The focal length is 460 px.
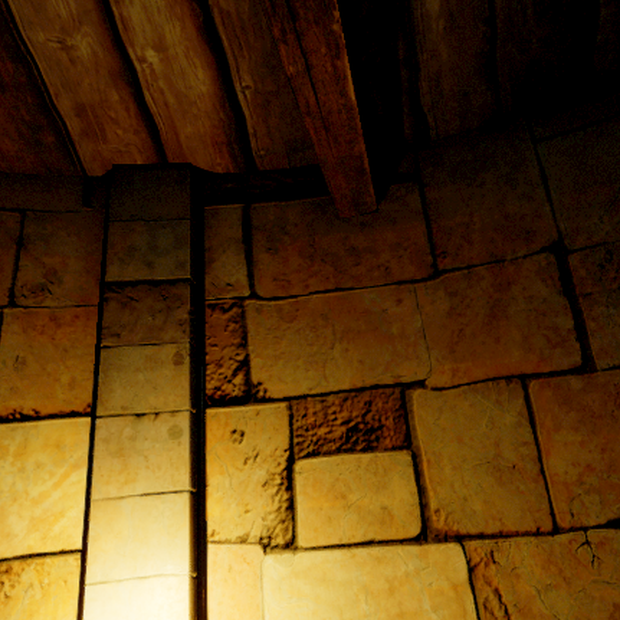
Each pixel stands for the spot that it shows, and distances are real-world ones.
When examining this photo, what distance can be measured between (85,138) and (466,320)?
2.31 metres

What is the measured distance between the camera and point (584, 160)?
2.42 m

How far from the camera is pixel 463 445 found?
2.29 meters

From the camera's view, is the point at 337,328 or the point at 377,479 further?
the point at 337,328

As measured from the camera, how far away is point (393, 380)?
246 cm

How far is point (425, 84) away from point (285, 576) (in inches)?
101

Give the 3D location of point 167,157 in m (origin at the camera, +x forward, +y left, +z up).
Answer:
(2.75, 0.85, 0.91)

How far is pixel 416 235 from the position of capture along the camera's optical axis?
2666mm

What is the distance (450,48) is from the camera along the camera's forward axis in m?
2.16

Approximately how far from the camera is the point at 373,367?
2.50m

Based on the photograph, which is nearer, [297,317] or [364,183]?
[364,183]

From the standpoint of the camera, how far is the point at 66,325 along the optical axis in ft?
8.38

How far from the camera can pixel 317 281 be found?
2.69 meters

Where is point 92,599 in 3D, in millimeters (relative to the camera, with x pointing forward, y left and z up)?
(2068, 969, -1290)

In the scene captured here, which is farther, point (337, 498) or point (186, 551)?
point (337, 498)

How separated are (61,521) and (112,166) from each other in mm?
1966

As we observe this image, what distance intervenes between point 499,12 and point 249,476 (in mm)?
2473

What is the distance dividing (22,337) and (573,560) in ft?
9.54

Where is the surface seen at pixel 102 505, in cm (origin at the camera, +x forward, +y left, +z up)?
(219, 98, -93)

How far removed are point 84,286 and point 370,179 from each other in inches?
67.7

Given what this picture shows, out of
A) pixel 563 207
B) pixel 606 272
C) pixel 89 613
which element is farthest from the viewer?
pixel 563 207

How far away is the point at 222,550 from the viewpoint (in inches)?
89.6

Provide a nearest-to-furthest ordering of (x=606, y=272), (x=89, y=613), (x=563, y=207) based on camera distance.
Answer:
1. (x=89, y=613)
2. (x=606, y=272)
3. (x=563, y=207)
